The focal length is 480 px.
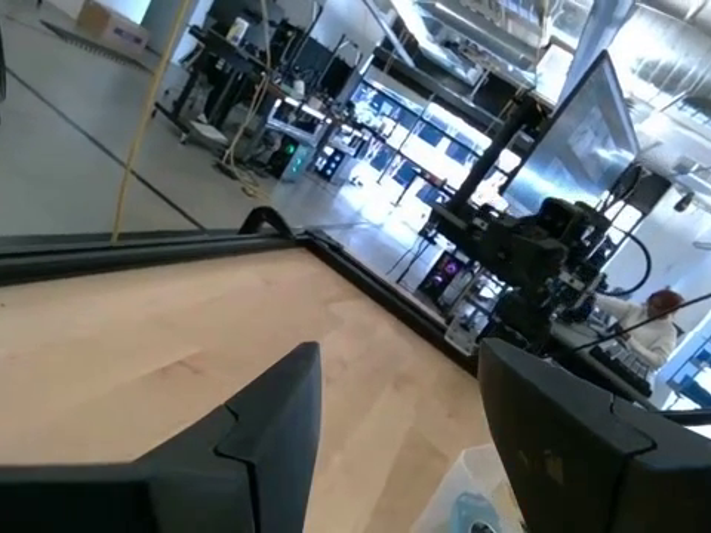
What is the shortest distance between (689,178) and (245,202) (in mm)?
4043

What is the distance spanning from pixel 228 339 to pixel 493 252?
327mm

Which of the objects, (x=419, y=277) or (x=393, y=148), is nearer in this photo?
(x=419, y=277)

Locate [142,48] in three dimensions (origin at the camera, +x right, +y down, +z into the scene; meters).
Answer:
(-2.133, -2.191, 4.788)

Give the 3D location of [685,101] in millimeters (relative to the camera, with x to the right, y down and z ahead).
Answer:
(2476, -1241, 3591)

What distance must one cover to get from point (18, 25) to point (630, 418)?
5.605 metres

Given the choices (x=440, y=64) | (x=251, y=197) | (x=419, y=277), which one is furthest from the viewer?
(x=440, y=64)

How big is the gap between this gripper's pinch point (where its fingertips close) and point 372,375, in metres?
0.460

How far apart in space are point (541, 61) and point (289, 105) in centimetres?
246.5

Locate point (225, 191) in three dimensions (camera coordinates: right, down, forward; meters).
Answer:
(-1.033, -0.595, 3.820)

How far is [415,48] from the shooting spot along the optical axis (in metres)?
4.954

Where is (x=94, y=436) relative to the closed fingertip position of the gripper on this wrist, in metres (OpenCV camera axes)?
(-0.164, 0.080, 0.169)

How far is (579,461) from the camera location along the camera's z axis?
0.067 meters

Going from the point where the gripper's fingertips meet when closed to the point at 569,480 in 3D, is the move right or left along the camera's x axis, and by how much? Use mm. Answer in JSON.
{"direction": "right", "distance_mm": 22}

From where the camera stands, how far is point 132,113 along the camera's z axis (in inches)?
158.12

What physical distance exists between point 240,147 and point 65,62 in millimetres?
1641

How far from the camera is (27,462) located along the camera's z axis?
0.798 feet

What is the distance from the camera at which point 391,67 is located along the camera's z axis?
490.8 cm

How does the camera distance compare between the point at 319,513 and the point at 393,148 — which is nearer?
the point at 319,513

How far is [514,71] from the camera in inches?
189.71

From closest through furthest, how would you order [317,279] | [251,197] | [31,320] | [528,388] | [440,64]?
[528,388] → [31,320] → [317,279] → [251,197] → [440,64]

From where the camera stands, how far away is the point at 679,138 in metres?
4.052

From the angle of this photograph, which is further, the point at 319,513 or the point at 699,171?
the point at 699,171

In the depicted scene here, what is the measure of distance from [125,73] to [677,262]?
5852 millimetres

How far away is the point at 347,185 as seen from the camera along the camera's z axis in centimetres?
498.6

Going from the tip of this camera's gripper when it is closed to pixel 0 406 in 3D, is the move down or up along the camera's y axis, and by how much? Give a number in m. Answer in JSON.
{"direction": "down", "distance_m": 0.057}

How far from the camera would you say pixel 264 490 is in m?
0.062
